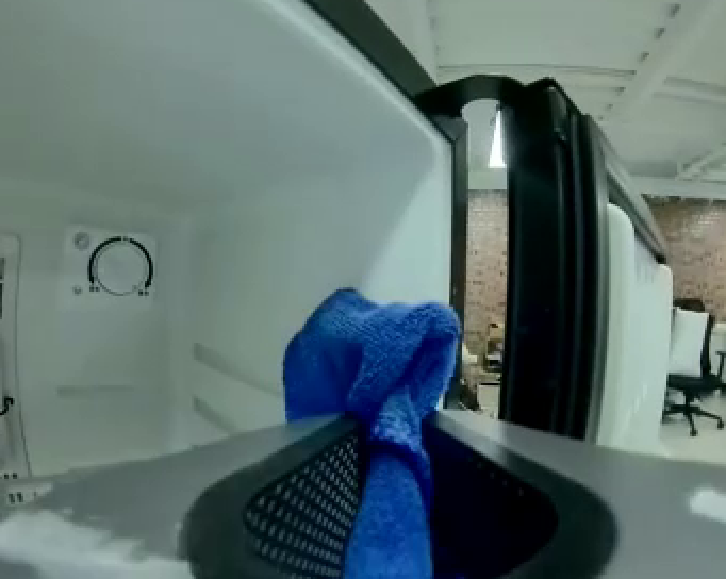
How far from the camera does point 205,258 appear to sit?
220 mm

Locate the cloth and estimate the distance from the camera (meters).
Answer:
(371, 377), 0.104 meters

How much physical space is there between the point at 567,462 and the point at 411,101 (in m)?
0.116

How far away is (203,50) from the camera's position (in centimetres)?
6.1

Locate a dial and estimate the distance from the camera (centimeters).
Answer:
[122, 267], 20.0 centimeters

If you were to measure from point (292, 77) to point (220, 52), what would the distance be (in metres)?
0.020

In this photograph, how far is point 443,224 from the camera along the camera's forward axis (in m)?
0.123

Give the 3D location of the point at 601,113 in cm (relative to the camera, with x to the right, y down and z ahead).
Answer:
(221.5, -158.8, 225.5)

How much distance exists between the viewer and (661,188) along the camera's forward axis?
105.27 inches

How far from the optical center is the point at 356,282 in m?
0.137

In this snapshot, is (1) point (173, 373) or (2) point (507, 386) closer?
(2) point (507, 386)

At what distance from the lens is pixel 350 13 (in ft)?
0.227

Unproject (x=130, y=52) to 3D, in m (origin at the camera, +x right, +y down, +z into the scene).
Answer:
(-0.060, -0.057, 0.058)

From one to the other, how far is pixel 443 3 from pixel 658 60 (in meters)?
1.568

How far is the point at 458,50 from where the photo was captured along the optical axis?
6.152 ft

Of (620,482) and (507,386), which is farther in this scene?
(507,386)

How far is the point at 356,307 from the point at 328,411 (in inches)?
1.50

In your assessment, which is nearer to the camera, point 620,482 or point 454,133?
point 620,482

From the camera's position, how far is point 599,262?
100mm
